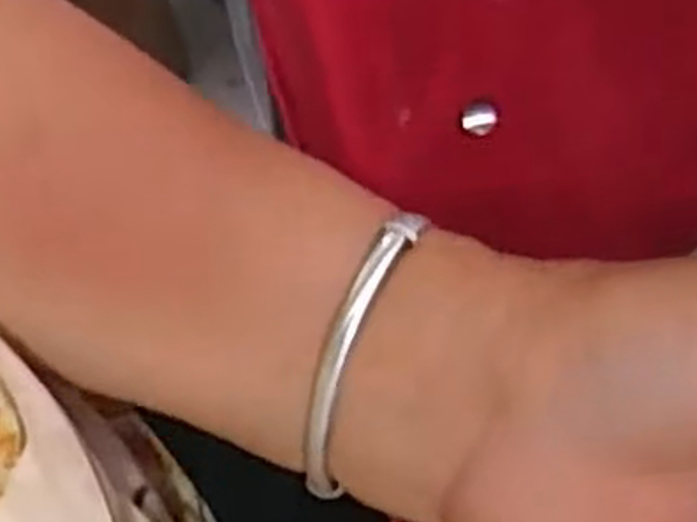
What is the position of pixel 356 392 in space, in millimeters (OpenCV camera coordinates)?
(2, 26, 242)

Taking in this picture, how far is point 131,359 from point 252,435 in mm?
31

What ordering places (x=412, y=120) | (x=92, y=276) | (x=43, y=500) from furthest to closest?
(x=412, y=120)
(x=92, y=276)
(x=43, y=500)

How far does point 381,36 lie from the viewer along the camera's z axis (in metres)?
0.33

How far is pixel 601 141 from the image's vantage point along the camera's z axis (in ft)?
1.06

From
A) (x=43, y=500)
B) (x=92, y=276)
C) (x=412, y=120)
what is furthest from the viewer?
(x=412, y=120)

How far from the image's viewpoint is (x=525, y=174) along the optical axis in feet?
1.06

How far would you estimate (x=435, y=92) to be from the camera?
0.33 m

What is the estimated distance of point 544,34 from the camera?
333 mm

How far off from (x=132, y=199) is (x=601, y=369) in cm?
9.9

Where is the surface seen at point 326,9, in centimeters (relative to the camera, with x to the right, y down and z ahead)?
(-0.6, -6.7, 33.1)

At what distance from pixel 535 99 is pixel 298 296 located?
11.7 centimetres

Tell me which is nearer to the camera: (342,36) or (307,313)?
(307,313)

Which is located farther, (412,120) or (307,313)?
(412,120)

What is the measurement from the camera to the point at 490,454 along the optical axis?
0.770 feet

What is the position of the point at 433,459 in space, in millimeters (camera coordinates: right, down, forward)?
(17, 39, 240)

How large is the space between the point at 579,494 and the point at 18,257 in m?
0.13

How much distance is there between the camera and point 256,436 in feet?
0.88

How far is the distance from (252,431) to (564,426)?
7.2cm

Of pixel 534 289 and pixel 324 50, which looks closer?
pixel 534 289

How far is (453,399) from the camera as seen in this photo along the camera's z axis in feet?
0.77

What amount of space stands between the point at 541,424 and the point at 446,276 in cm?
3.5

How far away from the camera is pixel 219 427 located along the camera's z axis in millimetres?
273
